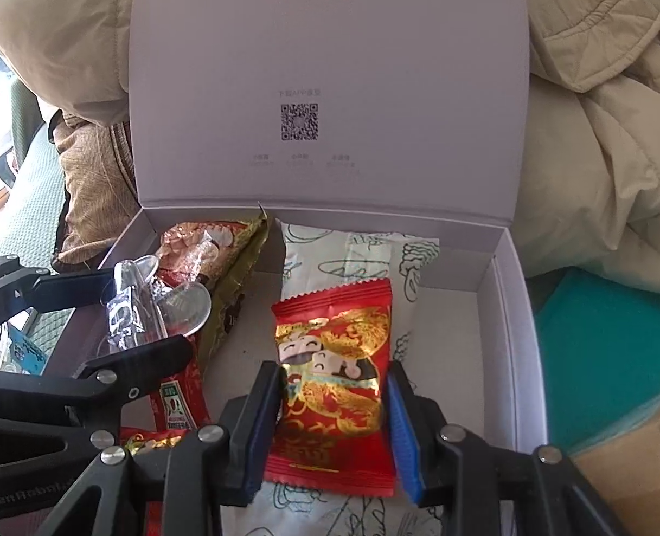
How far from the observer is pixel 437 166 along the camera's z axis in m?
0.150

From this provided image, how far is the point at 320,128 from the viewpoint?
15.3 centimetres

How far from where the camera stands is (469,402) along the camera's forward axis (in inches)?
5.92

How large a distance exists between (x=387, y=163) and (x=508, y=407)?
0.412ft

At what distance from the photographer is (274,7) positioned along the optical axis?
12.7cm

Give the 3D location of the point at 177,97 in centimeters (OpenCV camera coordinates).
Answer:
(-8.5, -9.7, 15.5)

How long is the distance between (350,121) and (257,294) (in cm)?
10.9

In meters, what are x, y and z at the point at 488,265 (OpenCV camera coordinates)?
(0.088, -0.002, 0.170)

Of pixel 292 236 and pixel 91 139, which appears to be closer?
pixel 292 236

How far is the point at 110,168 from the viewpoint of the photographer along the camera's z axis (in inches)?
8.64

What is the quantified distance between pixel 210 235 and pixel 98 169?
0.160 metres

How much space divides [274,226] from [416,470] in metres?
0.138

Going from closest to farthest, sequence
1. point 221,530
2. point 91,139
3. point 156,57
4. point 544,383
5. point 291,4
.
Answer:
point 221,530, point 544,383, point 291,4, point 156,57, point 91,139

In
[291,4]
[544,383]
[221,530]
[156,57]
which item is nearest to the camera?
[221,530]

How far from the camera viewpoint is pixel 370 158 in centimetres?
15.5

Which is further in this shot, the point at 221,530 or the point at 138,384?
the point at 138,384

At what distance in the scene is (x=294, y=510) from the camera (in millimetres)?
87

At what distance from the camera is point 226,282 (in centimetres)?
16.5

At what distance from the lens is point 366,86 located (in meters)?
0.140

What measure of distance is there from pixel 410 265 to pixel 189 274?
0.105 m

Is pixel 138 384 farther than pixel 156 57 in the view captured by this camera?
No

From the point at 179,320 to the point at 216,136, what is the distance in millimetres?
98

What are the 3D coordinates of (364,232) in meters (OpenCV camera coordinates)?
(0.018, -0.019, 0.172)
